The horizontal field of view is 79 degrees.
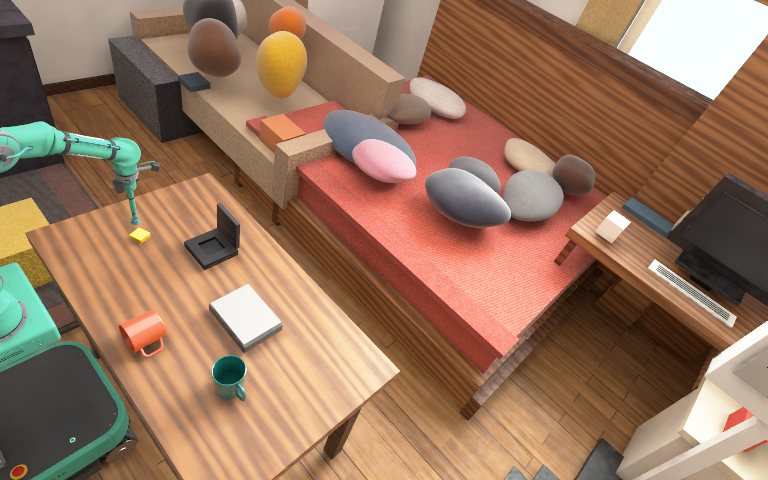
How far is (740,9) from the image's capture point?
259.7cm

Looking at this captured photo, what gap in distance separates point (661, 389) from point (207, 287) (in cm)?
269.6

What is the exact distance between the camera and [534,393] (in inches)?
101.40

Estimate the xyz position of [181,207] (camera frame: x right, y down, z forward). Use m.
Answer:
(-0.813, -0.131, 1.857)

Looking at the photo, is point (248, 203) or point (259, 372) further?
point (248, 203)

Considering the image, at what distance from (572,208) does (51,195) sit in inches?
124.32

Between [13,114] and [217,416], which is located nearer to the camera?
[217,416]

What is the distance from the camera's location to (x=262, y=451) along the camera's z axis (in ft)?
4.283

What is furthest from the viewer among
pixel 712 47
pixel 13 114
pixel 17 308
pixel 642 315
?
pixel 642 315

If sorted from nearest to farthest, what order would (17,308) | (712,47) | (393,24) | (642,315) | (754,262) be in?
(17,308)
(754,262)
(712,47)
(642,315)
(393,24)

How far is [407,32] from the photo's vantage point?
4.228 m

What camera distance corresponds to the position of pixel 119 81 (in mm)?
3365

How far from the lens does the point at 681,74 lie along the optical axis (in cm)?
290.6

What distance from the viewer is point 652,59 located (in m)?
2.982

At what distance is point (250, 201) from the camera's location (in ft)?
10.096

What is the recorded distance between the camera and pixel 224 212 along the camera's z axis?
1.678 meters

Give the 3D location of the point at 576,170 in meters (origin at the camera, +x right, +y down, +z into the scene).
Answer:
(1.177, -0.425, 2.829)

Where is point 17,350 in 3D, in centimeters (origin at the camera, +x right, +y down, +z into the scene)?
(-104.3, 31.5, 131.6)

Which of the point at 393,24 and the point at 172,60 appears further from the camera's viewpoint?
the point at 393,24

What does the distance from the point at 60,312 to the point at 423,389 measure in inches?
71.76

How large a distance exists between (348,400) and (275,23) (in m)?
2.383

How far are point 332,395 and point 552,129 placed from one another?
2600 millimetres

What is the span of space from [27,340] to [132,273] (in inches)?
14.09
